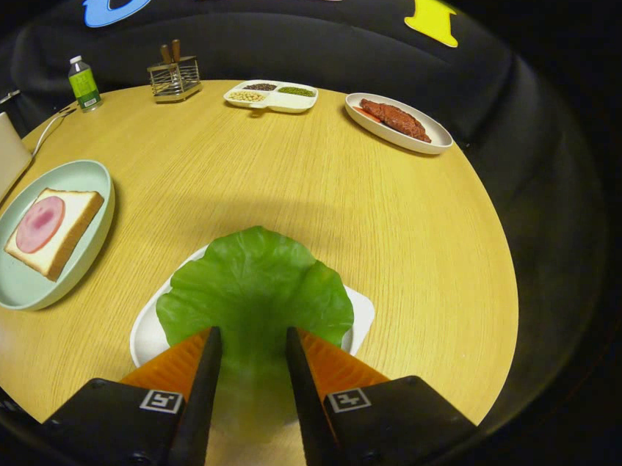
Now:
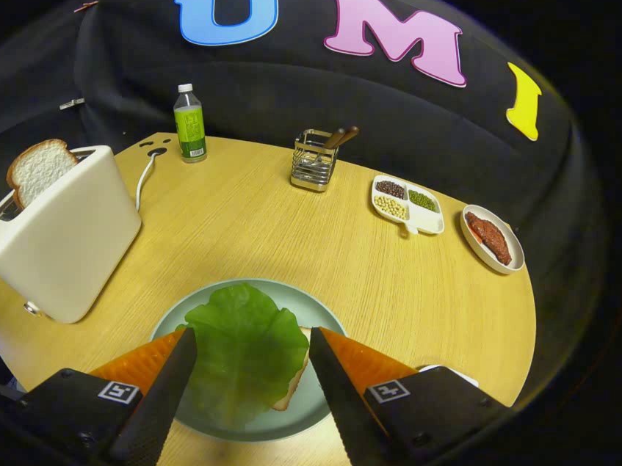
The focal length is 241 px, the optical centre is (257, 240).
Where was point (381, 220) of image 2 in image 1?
[233, 108]
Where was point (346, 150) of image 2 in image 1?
[230, 72]
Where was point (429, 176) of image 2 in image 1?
[329, 83]
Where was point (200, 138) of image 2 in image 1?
[91, 91]
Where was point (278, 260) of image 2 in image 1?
[114, 158]
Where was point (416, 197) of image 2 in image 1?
[287, 89]
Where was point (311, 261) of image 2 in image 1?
[140, 153]
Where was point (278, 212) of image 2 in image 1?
[134, 126]
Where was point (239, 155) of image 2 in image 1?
[128, 96]
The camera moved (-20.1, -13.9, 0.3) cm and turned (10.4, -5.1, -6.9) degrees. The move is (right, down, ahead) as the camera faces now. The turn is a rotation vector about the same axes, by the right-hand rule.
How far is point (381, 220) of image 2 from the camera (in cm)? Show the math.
Same point in image 1: (233, 108)
Lens distortion: too large to triangulate
Depth ≈ 39.2 cm
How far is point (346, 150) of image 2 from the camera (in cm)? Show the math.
Same point in image 1: (230, 72)
Lens distortion: too large to triangulate
Depth ≈ 55.8 cm
